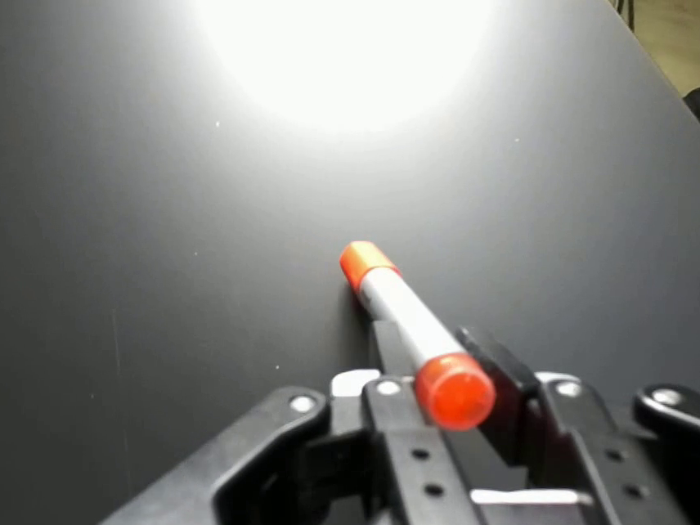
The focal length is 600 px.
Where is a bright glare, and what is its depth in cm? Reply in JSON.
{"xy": [347, 64], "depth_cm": 32.3}
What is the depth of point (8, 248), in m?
0.295
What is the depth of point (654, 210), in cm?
27.5
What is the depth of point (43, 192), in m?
0.306
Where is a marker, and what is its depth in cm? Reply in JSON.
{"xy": [453, 385], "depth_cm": 13.6}
